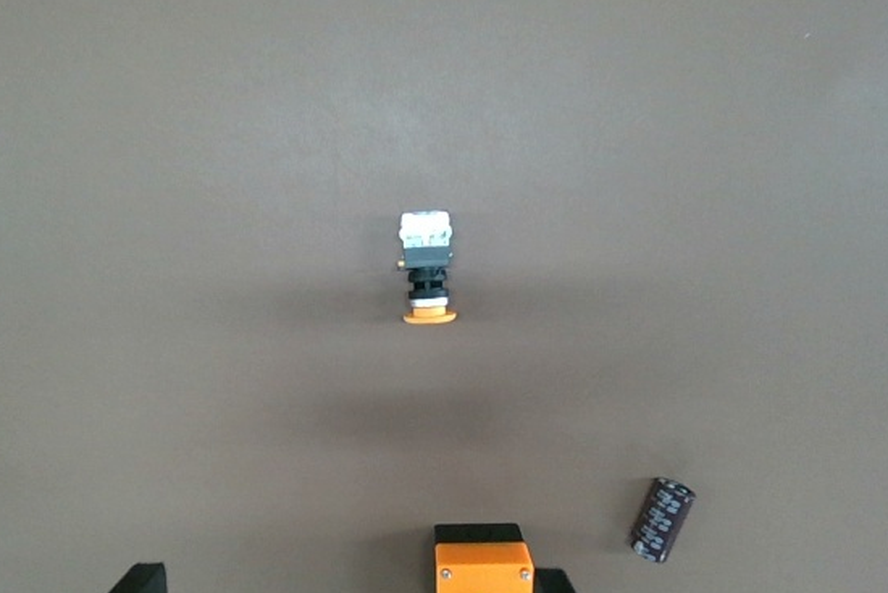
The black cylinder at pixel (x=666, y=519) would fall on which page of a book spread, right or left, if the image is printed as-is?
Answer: right
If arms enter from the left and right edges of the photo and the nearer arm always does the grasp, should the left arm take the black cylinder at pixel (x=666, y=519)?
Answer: no
